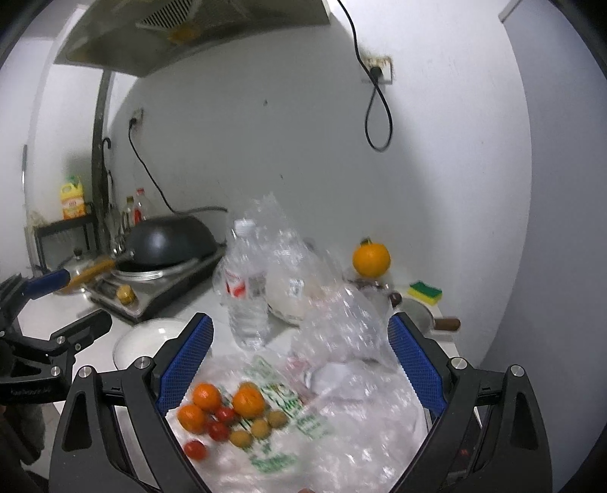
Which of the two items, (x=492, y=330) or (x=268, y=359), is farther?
(x=492, y=330)

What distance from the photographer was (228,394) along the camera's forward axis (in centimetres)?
28.4

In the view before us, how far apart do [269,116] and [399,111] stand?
376mm

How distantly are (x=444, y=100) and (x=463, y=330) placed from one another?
0.721 metres

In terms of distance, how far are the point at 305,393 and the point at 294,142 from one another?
0.610m

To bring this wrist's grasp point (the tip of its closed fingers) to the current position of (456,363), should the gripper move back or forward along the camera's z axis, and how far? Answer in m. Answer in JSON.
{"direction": "back", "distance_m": 0.063}

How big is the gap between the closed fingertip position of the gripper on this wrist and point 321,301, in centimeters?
20.6

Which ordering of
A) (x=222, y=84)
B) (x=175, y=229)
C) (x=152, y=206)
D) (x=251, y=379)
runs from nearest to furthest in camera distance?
1. (x=251, y=379)
2. (x=175, y=229)
3. (x=222, y=84)
4. (x=152, y=206)

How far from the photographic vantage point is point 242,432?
21.0 centimetres

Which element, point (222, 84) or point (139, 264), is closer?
point (139, 264)

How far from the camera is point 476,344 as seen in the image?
60.7 cm

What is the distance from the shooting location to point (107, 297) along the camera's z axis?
1.266ft

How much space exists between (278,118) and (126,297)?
61.2 centimetres

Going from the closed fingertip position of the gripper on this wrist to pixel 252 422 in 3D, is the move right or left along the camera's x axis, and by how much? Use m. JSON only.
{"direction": "left", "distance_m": 0.065}

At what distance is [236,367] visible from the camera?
1.039 ft

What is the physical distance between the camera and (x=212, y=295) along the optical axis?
577 mm

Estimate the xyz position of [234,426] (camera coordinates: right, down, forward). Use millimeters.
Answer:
(-87, 234, 231)

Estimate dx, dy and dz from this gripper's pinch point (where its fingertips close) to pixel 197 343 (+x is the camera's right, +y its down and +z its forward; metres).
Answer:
(-0.049, 0.008, -0.035)

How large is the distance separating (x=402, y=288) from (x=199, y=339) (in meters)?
0.619

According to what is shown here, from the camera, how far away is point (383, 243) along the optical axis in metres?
0.629

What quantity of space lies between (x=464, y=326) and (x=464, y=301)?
99 millimetres

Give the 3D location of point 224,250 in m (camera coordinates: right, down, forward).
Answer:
(-0.233, 0.010, 0.692)

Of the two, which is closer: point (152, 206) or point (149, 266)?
point (149, 266)

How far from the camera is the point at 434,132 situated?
1.653 ft

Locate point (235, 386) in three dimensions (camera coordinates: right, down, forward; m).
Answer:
(-0.099, 0.211, 0.300)

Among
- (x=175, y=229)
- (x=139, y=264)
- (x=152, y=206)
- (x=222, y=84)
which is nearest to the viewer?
(x=139, y=264)

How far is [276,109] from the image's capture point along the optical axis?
60.9 cm
